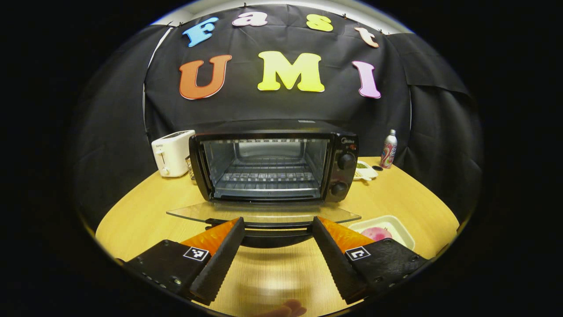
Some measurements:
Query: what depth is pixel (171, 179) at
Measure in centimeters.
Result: 39.9 cm
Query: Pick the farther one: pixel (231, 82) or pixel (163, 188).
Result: Pixel (231, 82)
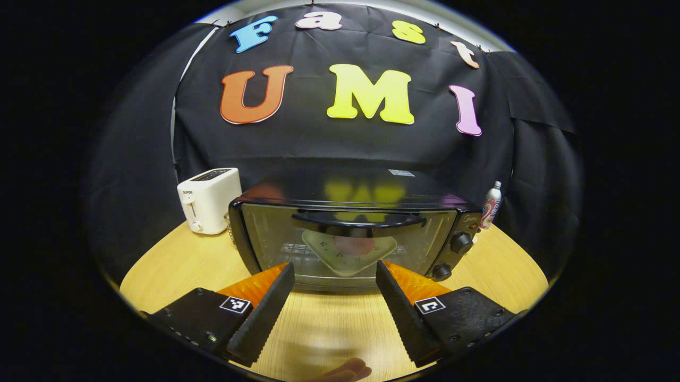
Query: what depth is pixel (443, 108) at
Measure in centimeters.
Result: 49.7 cm
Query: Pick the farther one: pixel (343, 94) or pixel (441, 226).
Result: Pixel (343, 94)
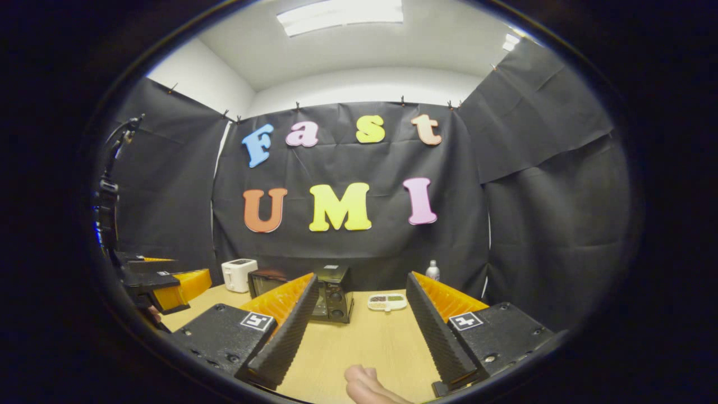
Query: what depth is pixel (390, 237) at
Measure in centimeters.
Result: 95.6 cm
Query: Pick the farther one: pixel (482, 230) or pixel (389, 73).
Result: Pixel (389, 73)
